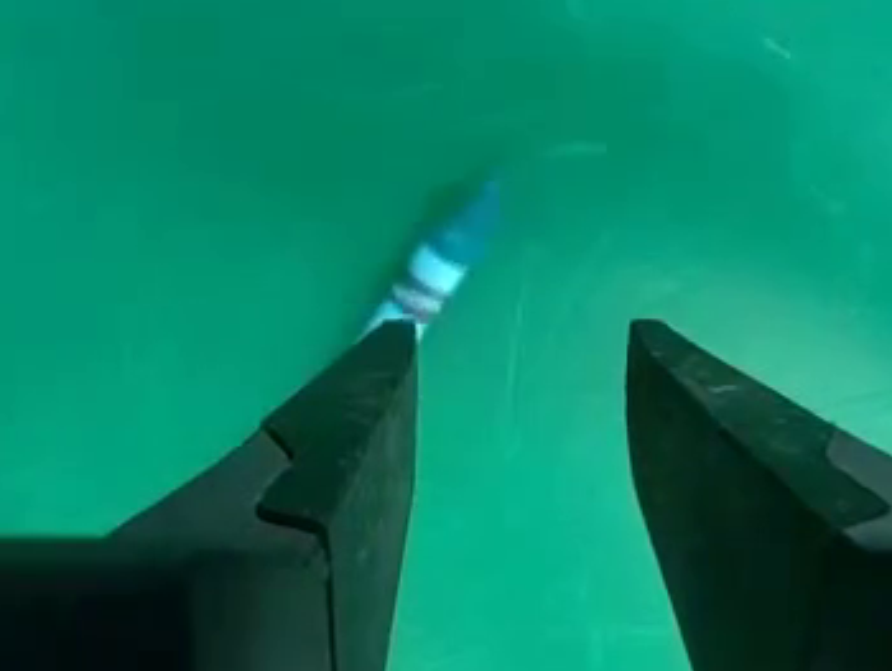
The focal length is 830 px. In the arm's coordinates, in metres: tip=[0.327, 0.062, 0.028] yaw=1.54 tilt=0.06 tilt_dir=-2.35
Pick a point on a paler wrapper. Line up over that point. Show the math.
Paler wrapper: at (444, 258)
Where the gripper would land: (533, 280)
Gap right in the image ≈ -0.014 m
Gap up in the image ≈ 0.004 m
Image right, in the arm's axes = (cos(yaw), sin(yaw)) = (cos(1.54), sin(1.54)) = (0.031, 1.000)
Image up, in the arm's axes = (-sin(yaw), cos(yaw)) = (-1.000, 0.031)
Move = gap right × image right + gap up × image up = -0.014 × (0.031, 1.000) + 0.004 × (-1.000, 0.031) = (-0.004, -0.014) m
New position = tip + move = (0.327, 0.062) + (-0.004, -0.014) = (0.323, 0.048) m
Length of the move = √((-0.004)² + (-0.014)²) = 0.015 m
Already lined up (within 0.02 m)? 0.015 < 0.02, so yes
